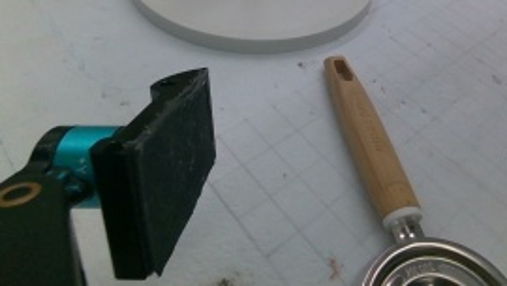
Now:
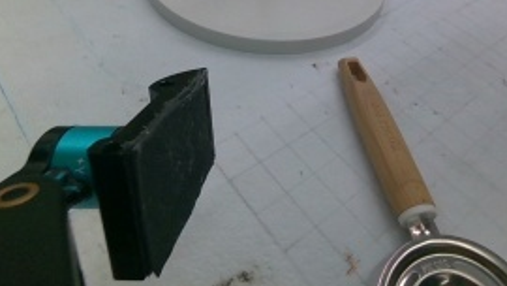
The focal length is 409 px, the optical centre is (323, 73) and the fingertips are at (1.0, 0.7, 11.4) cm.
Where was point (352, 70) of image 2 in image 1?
[337, 69]
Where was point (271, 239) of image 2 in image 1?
[252, 245]
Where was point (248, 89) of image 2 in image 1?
[232, 90]
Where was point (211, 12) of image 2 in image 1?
[195, 12]
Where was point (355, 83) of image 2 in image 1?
[341, 83]
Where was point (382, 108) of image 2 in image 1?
[368, 107]
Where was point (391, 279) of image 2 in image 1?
[374, 284]
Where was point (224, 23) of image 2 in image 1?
[208, 23]
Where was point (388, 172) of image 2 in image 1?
[373, 174]
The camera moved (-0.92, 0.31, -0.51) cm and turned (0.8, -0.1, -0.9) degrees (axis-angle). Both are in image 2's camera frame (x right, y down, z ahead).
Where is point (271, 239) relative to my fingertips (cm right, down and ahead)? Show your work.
In image 1: (252, 245)
Lens distortion: small
With the camera's turn undone = (252, 245) rotated by (-0.8, 0.1, 0.9) degrees = (250, 251)
Shift in x = 250 - 271 = -21 px
Pixels from centre = 250 - 323 = -73 px
Depth = (focal length * move right - pixels from centre * move ahead) / shift = (409 * (-0.92) - (-73) * (-0.51)) / (-21) = (-376.28 - 37.23) / (-21) = -413.51 / (-21) = 19.7 cm
Right of the camera = (x - centre x) * depth / focal length = (271 - 323) * 19.7 / 409 = -2.5 cm
Down from the camera = (y - centre y) * depth / focal length = (239 - 73) * 19.7 / 409 = 8.0 cm
Offset = (right, down, depth) - fingertips = (-2.5, 8.0, 19.7) - (1.0, 0.7, 11.4) = (-3.5, 7.3, 8.3) cm
If I closed now, would that point be between the fingertips? no
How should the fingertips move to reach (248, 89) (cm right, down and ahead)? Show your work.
In image 1: (232, 90)
Lens distortion: small
With the camera's turn undone = (232, 90) rotated by (-0.8, 0.1, 0.9) degrees = (232, 94)
Shift in x = 232 - 248 = -16 px
Pixels from centre = 232 - 323 = -91 px
Depth = (focal length * move right - pixels from centre * move ahead) / shift = (409 * (-0.92) - (-91) * (-0.51)) / (-16) = (-376.28 - 46.41) / (-16) = -422.69 / (-16) = 26.4 cm
Right of the camera = (x - centre x) * depth / focal length = (248 - 323) * 26.4 / 409 = -4.8 cm
Down from the camera = (y - centre y) * depth / focal length = (89 - 73) * 26.4 / 409 = 1.0 cm
Offset = (right, down, depth) - fingertips = (-4.8, 1.0, 26.4) - (1.0, 0.7, 11.4) = (-5.8, 0.3, 15.0) cm
If I closed now, would that point be between the fingertips? no
